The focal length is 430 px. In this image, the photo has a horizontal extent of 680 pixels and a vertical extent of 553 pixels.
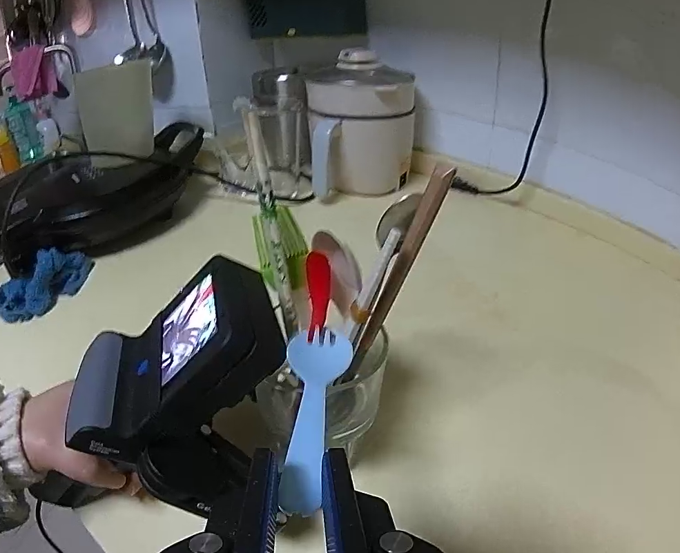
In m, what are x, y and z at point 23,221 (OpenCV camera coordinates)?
(-0.427, -0.098, 0.470)

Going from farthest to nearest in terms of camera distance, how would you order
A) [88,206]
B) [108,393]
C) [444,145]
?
1. [444,145]
2. [88,206]
3. [108,393]

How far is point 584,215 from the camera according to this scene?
60.1cm

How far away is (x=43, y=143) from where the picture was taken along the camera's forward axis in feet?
3.87

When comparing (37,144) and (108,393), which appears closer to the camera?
(108,393)

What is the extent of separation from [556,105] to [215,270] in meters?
0.58

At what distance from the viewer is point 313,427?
14.2 centimetres

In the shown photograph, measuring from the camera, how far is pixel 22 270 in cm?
48.7

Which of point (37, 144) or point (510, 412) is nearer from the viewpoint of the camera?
point (510, 412)

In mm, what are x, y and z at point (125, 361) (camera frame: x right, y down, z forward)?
(-125, 47, 224)

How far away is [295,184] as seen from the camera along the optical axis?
69.4 centimetres

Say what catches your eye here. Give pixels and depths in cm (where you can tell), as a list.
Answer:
- glass cup [363, 395]
- blue fork [304, 429]
- black griddle [94, 208]: 49.9 cm
- blue cloth [42, 284]: 44.3 cm
- cream counter [542, 402]: 34.0 cm
- kettle [363, 125]: 59.6 cm

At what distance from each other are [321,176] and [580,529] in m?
0.54

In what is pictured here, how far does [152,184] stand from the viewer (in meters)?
0.56

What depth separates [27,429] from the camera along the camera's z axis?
20.3cm

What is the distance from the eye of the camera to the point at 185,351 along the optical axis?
0.648 feet

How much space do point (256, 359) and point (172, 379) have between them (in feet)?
0.15

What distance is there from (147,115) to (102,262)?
24.4cm
